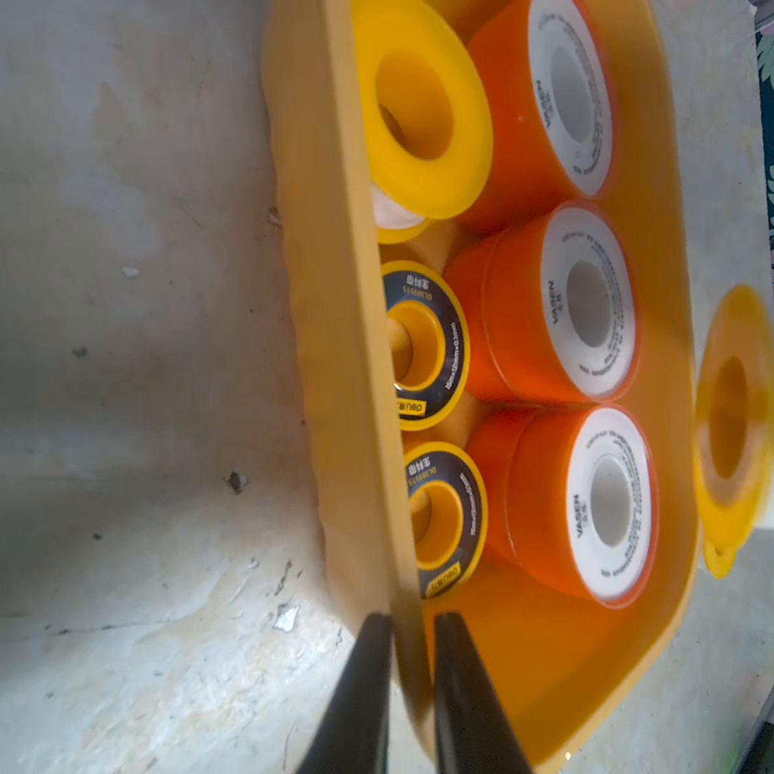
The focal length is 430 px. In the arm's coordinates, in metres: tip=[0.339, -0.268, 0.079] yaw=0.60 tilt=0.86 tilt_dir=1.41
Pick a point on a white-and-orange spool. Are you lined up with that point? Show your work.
White-and-orange spool: at (536, 57)
Where the gripper would land if lowered vertically: (303, 568)
Offset right in the picture ≈ 0.049 m
Offset up in the picture ≈ 0.158 m
Picture right, in the arm's axes = (cos(yaw), sin(yaw)) = (cos(0.60), sin(0.60)) = (0.825, 0.565)
Picture up, in the arm's axes = (-sin(yaw), cos(yaw)) = (-0.565, 0.825)
Move = offset right × picture right + offset up × picture up = 0.049 × (0.825, 0.565) + 0.158 × (-0.565, 0.825) = (-0.049, 0.158) m
Target = tip + move = (0.339, -0.268) + (-0.049, 0.158) = (0.290, -0.110) m
Distance to move = √((-0.049)² + 0.158²) = 0.165 m
Lined up (within 0.02 m)? 0.165 ≥ 0.02, so no
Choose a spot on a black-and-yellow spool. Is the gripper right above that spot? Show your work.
Black-and-yellow spool: at (429, 337)
Where the gripper would land if lowered vertically: (303, 568)
Offset right in the picture ≈ 0.027 m
Offset up in the picture ≈ 0.072 m
Picture right, in the arm's axes = (cos(yaw), sin(yaw)) = (cos(0.60), sin(0.60)) = (0.825, 0.565)
Picture up, in the arm's axes = (-sin(yaw), cos(yaw)) = (-0.565, 0.825)
Move = offset right × picture right + offset up × picture up = 0.027 × (0.825, 0.565) + 0.072 × (-0.565, 0.825) = (-0.018, 0.075) m
Target = tip + move = (0.339, -0.268) + (-0.018, 0.075) = (0.321, -0.193) m
Distance to move = √((-0.018)² + 0.075²) = 0.077 m
Lined up (within 0.02 m)? 0.077 ≥ 0.02, so no
